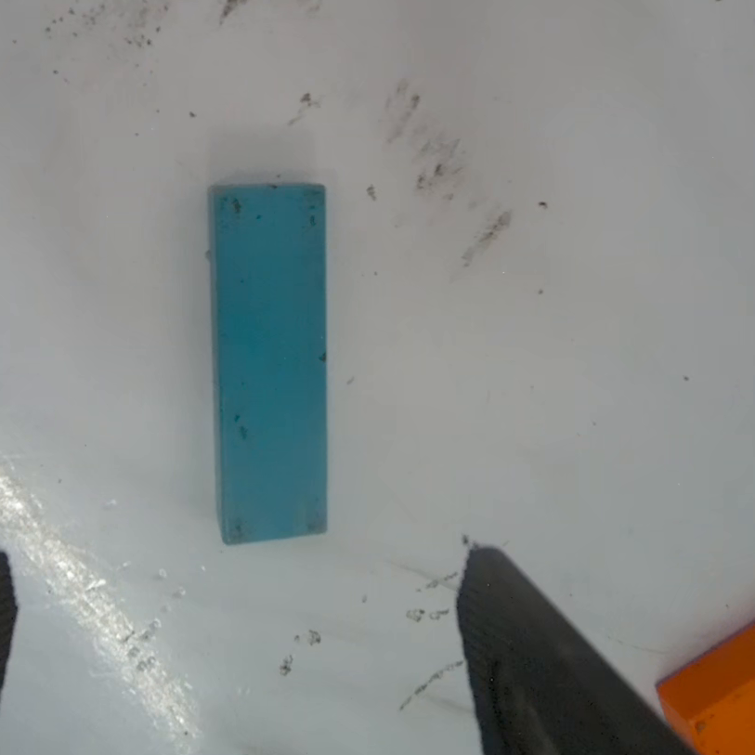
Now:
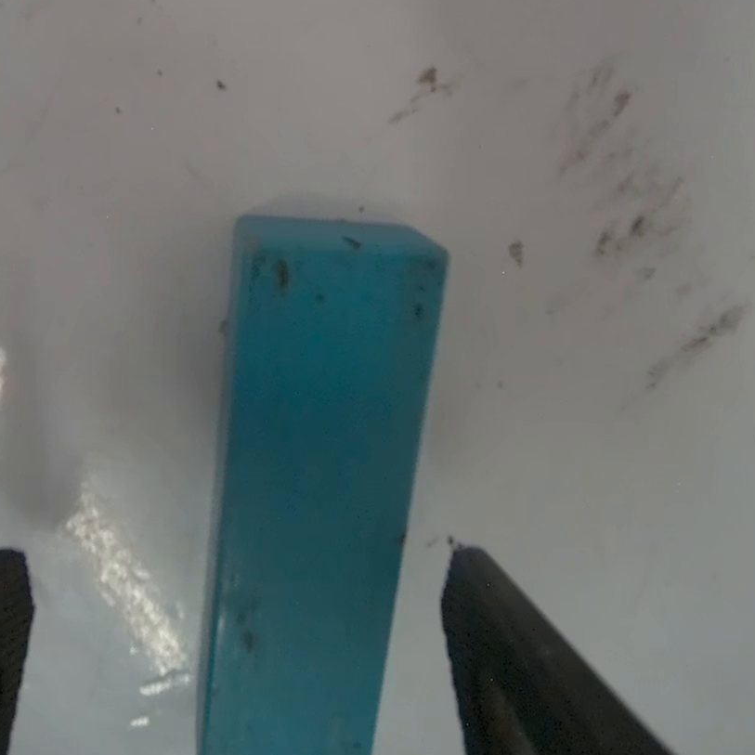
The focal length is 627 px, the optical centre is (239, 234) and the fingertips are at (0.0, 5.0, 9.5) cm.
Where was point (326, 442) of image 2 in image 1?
[271, 301]
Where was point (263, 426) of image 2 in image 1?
[234, 295]
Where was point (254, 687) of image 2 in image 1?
[249, 464]
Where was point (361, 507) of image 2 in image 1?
[296, 338]
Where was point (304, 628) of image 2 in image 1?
[274, 423]
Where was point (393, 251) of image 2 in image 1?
[295, 188]
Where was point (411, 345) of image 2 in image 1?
[312, 240]
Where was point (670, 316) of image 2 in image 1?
[468, 221]
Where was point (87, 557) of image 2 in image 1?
[136, 409]
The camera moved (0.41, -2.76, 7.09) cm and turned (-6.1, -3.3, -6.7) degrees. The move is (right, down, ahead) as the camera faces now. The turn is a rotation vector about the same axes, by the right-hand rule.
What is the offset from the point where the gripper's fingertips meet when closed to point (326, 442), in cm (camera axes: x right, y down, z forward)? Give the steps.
Match in image 1: (271, 301)
Lens distortion: small
Corrected for the turn = (271, 301) rotated by (6.1, 3.3, 6.7) degrees = (303, 240)
Parallax in y = 240 - 442 = -202 px
Pixels from centre = 240 - 234 = 6 px
Depth = (focal length * move down - pixels from centre * move ahead) / parallax = (627 * (-2.76) - 6 * 7.09) / (-202) = (-1730.52 - 42.54) / (-202) = -1773.06 / (-202) = 8.8 cm
Right of the camera ~ 1.2 cm
Down from the camera ~ 2.7 cm
From the fingertips = (right, down, depth) - fingertips = (1.2, 2.7, 8.8) - (0.0, 5.0, 9.5) = (1.2, -2.3, -0.7) cm
Would the fingertips close on that exact spot? no
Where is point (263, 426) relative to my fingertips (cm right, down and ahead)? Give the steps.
Match in image 1: (234, 295)
Lens distortion: small
Corrected for the turn = (234, 295) rotated by (6.1, 3.3, 6.7) degrees = (267, 229)
Parallax in y = 229 - 426 = -197 px
Pixels from centre = 229 - 234 = -5 px
Depth = (focal length * move down - pixels from centre * move ahead) / parallax = (627 * (-2.76) - (-5) * 7.09) / (-197) = (-1730.52 - (-35.45)) / (-197) = -1695.07 / (-197) = 8.6 cm
Right of the camera = (x - centre x) * depth / focal length = (263 - 239) * 8.6 / 627 = 0.3 cm
Down from the camera = (y - centre y) * depth / focal length = (426 - 234) * 8.6 / 627 = 2.6 cm
From the fingertips = (right, down, depth) - fingertips = (0.3, 2.6, 8.6) - (0.0, 5.0, 9.5) = (0.3, -2.4, -0.9) cm
Would the fingertips close on that exact spot? no
